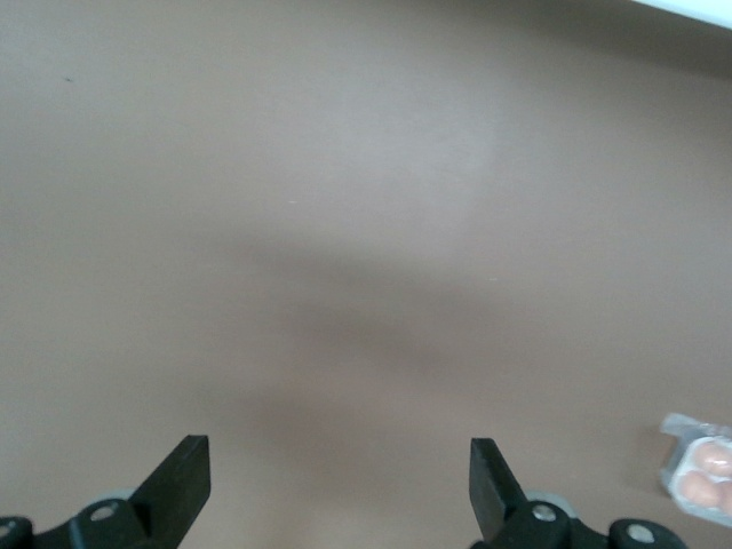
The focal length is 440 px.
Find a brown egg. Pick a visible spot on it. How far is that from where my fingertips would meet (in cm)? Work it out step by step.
Where the fingertips would meet: at (341, 447), depth ≈ 16.4 cm
Brown egg: at (698, 488), depth ≈ 56.3 cm
Ahead = object depth - fingertip depth = 56.3 - 16.4 = 39.9 cm
Right of the fingertips ≈ 43.0 cm
Down from the fingertips ≈ 20.6 cm
Straight-line distance = √(ahead² + right² + down²) = √(39.9² + 43.0² + 20.6²) = 62.2 cm
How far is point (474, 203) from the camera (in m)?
0.557
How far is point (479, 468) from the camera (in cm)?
13.9
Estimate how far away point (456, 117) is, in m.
0.538
